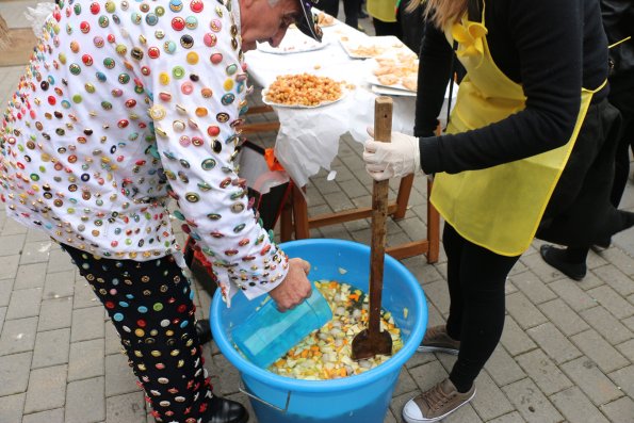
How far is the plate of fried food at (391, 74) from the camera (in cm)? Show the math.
Opposite edges: (369, 72), (417, 72)
True span ~ 25.0 cm
Span in the image = 417 - 369 = 48 px
Focal length ~ 500 px
Depth = focal length * true span / span in the image = 500 * 25.0 / 48 = 260.4 cm
